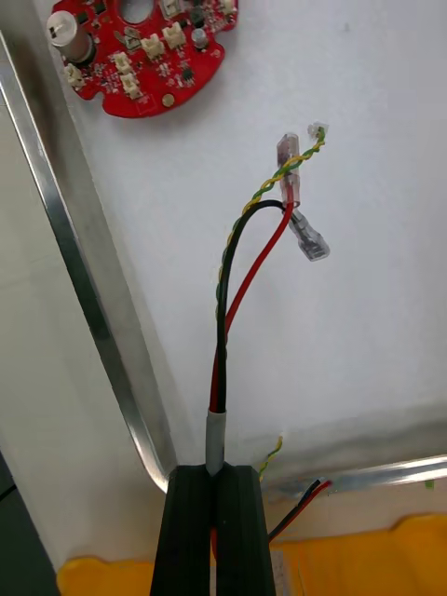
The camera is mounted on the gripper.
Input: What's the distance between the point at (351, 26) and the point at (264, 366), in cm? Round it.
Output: Best guess: 18 cm.
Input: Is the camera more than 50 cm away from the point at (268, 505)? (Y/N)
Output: N.
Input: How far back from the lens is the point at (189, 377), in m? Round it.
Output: Approximately 0.22 m.
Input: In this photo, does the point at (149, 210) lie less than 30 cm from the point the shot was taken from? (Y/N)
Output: Y.
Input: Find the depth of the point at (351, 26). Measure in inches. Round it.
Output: Maybe 7 in.
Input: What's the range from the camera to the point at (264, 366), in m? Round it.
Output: It's roughly 0.21 m from the lens.
